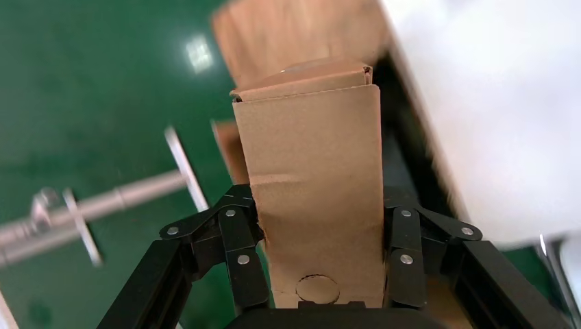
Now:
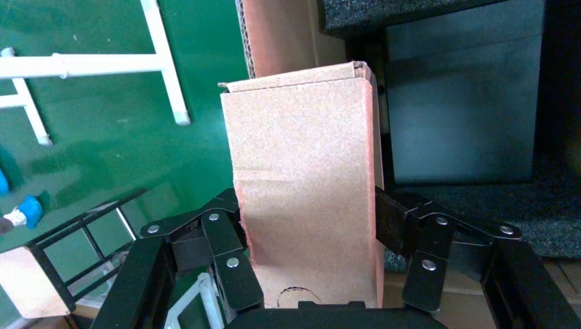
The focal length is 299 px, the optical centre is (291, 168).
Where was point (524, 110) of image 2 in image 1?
[394, 164]
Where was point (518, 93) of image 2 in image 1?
[387, 156]
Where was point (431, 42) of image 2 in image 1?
hidden
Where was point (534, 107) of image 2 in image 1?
[398, 162]
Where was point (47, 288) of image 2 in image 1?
out of view
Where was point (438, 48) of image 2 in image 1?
hidden
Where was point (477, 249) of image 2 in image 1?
on the gripper
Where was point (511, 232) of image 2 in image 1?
on the gripper
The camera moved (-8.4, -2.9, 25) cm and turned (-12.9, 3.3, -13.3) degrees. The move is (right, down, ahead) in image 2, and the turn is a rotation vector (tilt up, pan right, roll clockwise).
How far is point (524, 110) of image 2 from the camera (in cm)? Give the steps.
Same point in image 1: (394, 164)
Lens distortion: small
With the camera's turn undone = (394, 164) rotated by (12.9, -3.3, 13.3) degrees = (383, 119)
Disparity in x = 383 - 524 = -141 px
Pixels from centre = 383 - 291 = 92 px
Depth = (focal length * move right - pixels from centre * move ahead) / disparity = (299 * (-8.4) - 92 * 25) / (-141) = (-2511.6 - 2300) / (-141) = -4811.6 / (-141) = 34.1 cm
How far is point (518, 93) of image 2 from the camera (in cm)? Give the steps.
Same point in image 1: (387, 156)
Lens distortion: small
With the camera's turn undone = (387, 156) rotated by (12.9, -3.3, 13.3) degrees = (379, 109)
Disparity in x = 379 - 518 = -139 px
Pixels from centre = 379 - 291 = 88 px
Depth = (focal length * move right - pixels from centre * move ahead) / disparity = (299 * (-8.4) - 88 * 25) / (-139) = (-2511.6 - 2200) / (-139) = -4711.6 / (-139) = 33.9 cm
